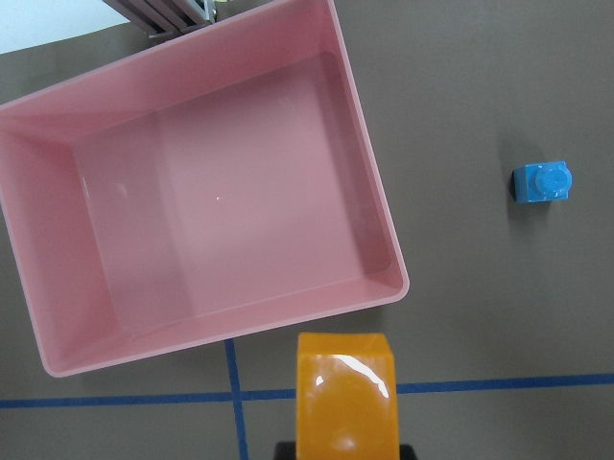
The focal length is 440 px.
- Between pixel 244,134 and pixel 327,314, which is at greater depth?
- Pixel 244,134
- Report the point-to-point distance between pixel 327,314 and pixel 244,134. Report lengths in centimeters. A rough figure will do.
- 21 cm
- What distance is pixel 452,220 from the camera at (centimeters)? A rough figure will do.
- 41 cm
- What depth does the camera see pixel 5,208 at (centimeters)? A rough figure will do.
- 39 cm
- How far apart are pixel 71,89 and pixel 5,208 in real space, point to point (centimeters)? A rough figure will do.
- 12 cm
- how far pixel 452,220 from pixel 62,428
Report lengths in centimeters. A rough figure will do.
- 48 cm
